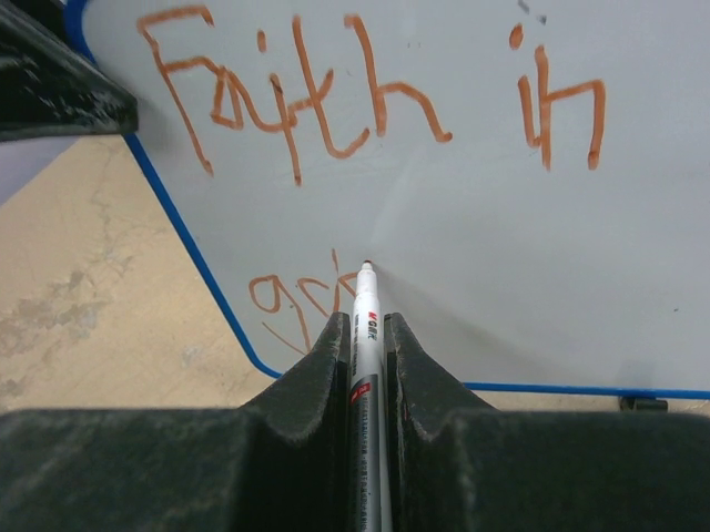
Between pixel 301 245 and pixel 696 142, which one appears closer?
pixel 696 142

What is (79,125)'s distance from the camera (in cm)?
16.3

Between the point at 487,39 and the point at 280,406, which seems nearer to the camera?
the point at 280,406

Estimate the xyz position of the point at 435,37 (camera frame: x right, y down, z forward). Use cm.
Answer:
(2.5, -7.2, 15.1)

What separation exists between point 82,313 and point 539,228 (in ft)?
1.191

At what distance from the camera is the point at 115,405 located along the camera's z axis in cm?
33.6

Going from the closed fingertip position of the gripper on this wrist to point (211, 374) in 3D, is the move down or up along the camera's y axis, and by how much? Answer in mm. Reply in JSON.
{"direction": "down", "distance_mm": 45}

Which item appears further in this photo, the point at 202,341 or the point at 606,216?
the point at 202,341

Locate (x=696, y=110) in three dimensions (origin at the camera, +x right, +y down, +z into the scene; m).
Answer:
(0.106, -0.048, 0.144)

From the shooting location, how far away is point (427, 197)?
189 mm

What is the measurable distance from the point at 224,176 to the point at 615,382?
0.205 m

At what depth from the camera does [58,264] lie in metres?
0.437

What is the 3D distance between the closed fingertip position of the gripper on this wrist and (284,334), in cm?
12.4

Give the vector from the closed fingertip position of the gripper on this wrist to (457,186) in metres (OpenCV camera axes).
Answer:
(0.035, -0.058, 0.035)

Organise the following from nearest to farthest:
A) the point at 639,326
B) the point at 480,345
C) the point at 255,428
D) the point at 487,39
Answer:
the point at 255,428
the point at 487,39
the point at 639,326
the point at 480,345

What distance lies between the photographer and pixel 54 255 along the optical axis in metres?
0.445

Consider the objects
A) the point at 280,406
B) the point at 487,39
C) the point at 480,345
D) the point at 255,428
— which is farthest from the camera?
the point at 480,345

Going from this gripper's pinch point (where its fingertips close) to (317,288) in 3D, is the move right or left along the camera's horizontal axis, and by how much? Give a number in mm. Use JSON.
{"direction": "left", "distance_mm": 22}

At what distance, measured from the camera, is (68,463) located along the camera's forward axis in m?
0.033

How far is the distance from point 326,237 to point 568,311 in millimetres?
111

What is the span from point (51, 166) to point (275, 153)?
0.454 meters

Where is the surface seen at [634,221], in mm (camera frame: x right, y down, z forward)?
(103, -17, 172)

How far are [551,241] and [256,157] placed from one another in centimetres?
12.2

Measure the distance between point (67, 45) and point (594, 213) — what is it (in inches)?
7.76

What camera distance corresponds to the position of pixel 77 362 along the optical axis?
368 millimetres

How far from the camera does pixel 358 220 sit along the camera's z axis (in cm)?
20.3

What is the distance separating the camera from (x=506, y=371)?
0.240 m
